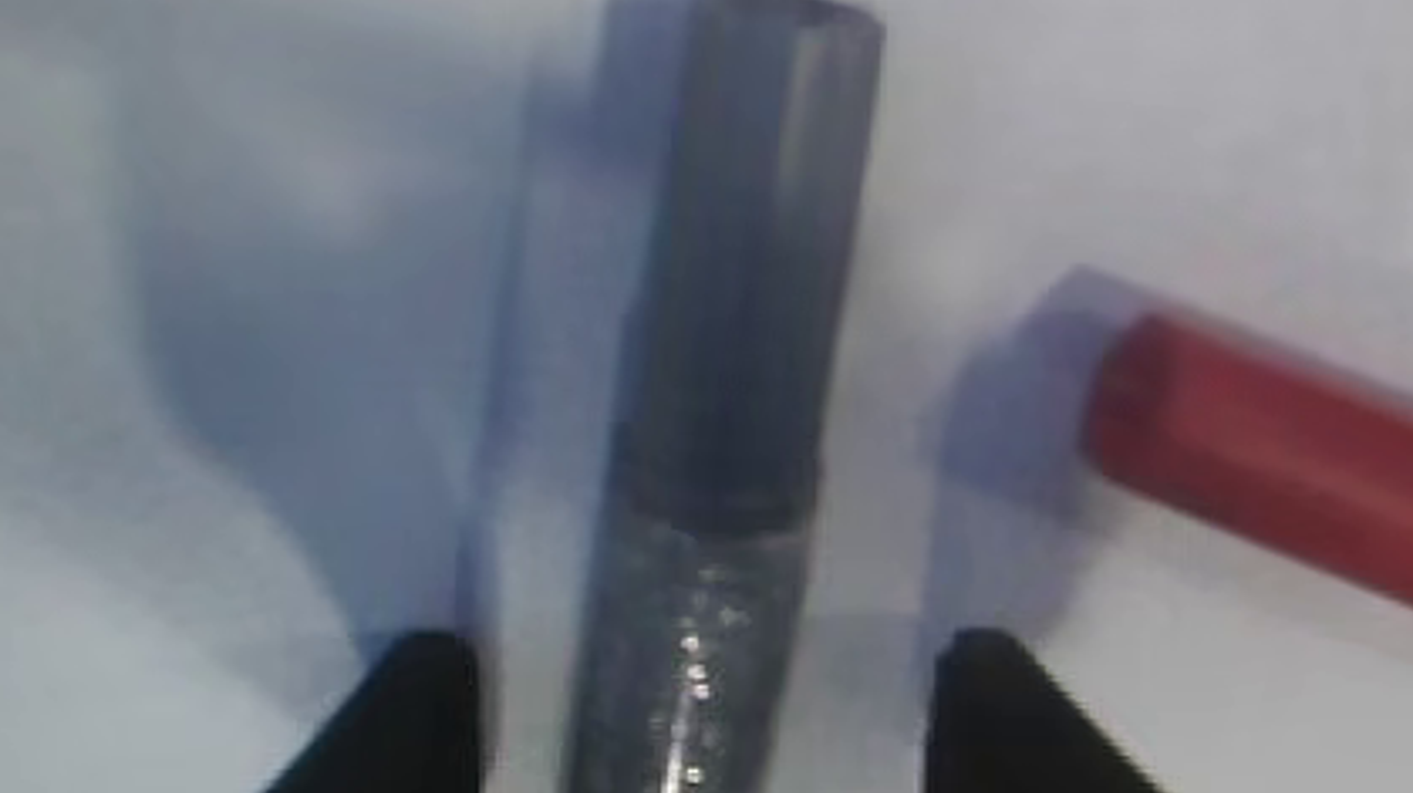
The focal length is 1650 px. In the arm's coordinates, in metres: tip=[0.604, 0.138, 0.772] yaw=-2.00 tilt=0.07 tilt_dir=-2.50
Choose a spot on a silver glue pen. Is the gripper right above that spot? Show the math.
Silver glue pen: pixel (689, 669)
Going straight down, the gripper lands at: (704, 750)
Gap right in the picture: about -0.001 m
Gap up in the picture: about 0.013 m
Picture right, in the arm's axes = (cos(yaw), sin(yaw)) = (cos(-2.00), sin(-2.00)) = (-0.416, -0.909)
Picture up, in the arm's axes = (-sin(yaw), cos(yaw)) = (0.909, -0.416)
Move = gap right * picture right + gap up * picture up = -0.001 * (-0.416, -0.909) + 0.013 * (0.909, -0.416) = (0.012, -0.004) m
Goal = tip + move = (0.604, 0.138) + (0.012, -0.004) = (0.616, 0.134) m
Length of the move = sqrt(0.012^2 + (-0.004)^2) = 0.013 m
Lined up (within 0.02 m)? 0.013 < 0.02, so yes
